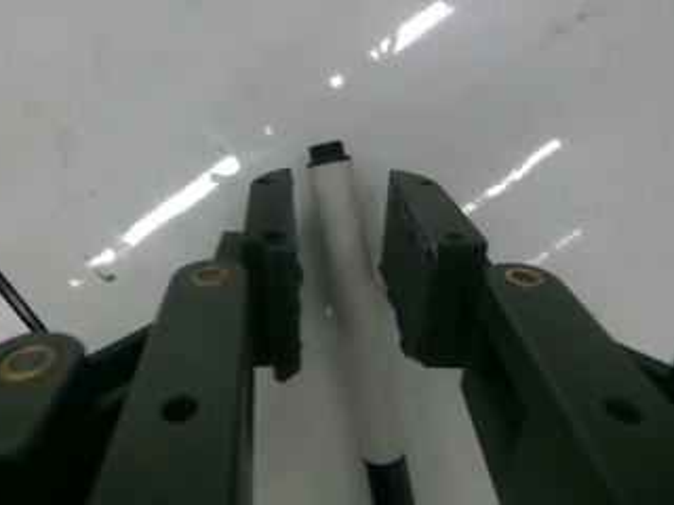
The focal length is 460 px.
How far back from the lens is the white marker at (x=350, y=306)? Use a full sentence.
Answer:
The distance between the lens and the white marker at (x=350, y=306) is 10.2 cm.
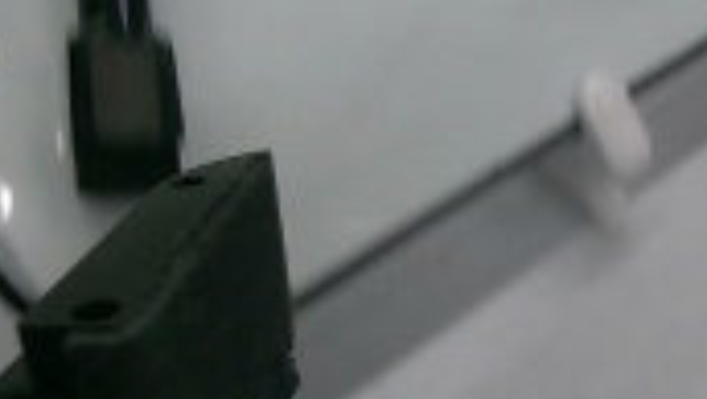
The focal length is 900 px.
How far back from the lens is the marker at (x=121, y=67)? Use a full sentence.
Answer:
The distance between the lens and the marker at (x=121, y=67) is 15.2 cm.
